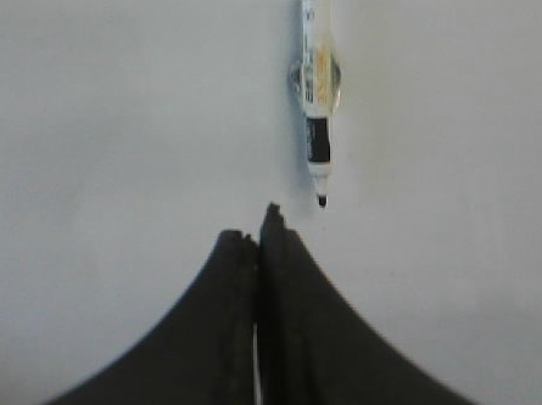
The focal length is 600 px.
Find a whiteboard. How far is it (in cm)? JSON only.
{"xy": [85, 43], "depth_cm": 35.0}
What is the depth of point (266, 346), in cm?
10.2
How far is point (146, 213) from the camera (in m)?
0.377
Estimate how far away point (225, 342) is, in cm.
8.0
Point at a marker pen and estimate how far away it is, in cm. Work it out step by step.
Position in the image: (316, 76)
Edge pixels: (296, 91), (337, 91)
Size in pixels = 337 - 296 = 41 px
Actual size ≈ 2.5 cm
Distance from the camera = focal length · actual size / size in pixels = 600 · 2.5 / 41 = 36.6 cm
